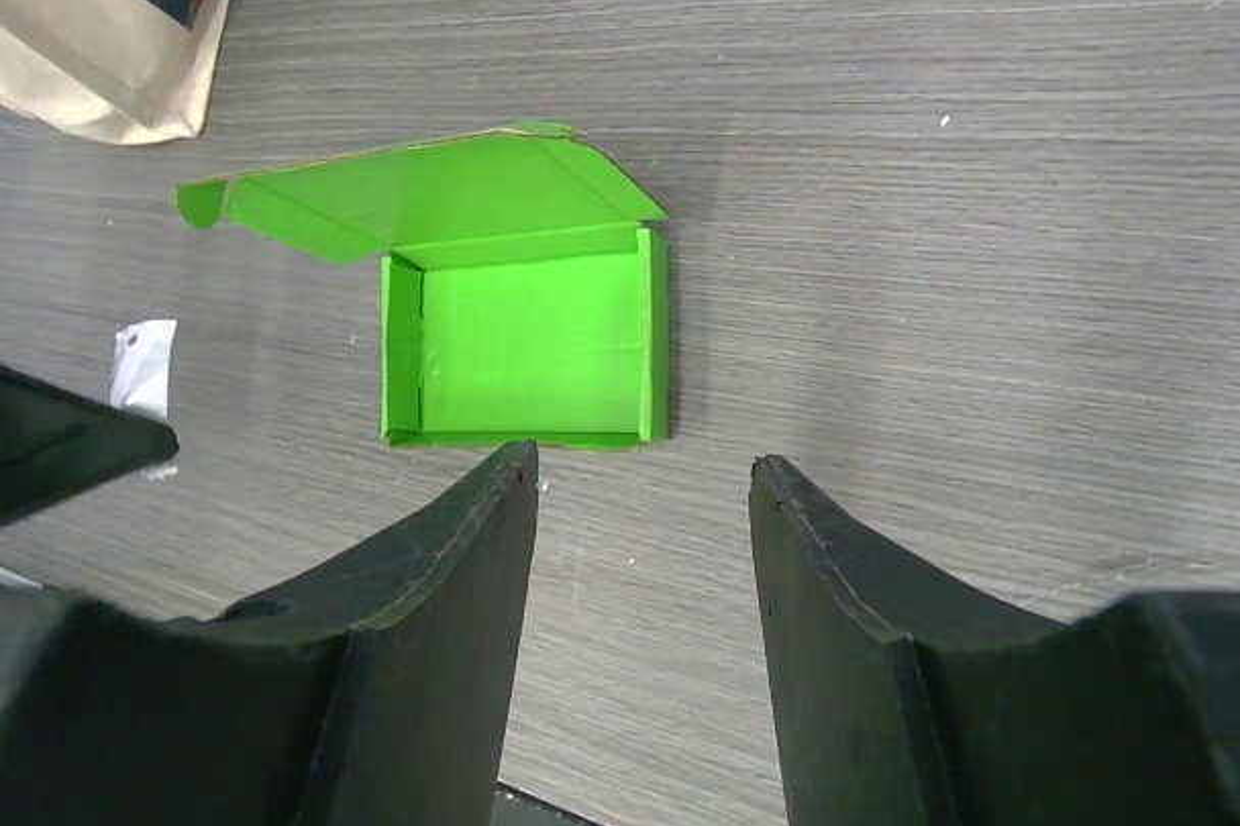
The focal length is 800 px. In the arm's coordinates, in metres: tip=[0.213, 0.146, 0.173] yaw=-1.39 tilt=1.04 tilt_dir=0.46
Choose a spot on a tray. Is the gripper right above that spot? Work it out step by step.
Tray: pixel (529, 351)
Where the gripper would land: (828, 462)
Gap right in the picture ≈ -0.127 m
Gap up in the picture ≈ 0.046 m
Picture right, in the arm's axes = (cos(yaw), sin(yaw)) = (cos(-1.39), sin(-1.39)) = (0.180, -0.984)
Picture up, in the arm's axes = (-sin(yaw), cos(yaw)) = (0.984, 0.180)
Move = gap right × picture right + gap up × picture up = -0.127 × (0.180, -0.984) + 0.046 × (0.984, 0.180) = (0.022, 0.133) m
New position = tip + move = (0.213, 0.146) + (0.022, 0.133) = (0.235, 0.279) m
Length of the move = √(0.022² + 0.133²) = 0.135 m
Lined up (within 0.02 m)? 0.135 ≥ 0.02, so no
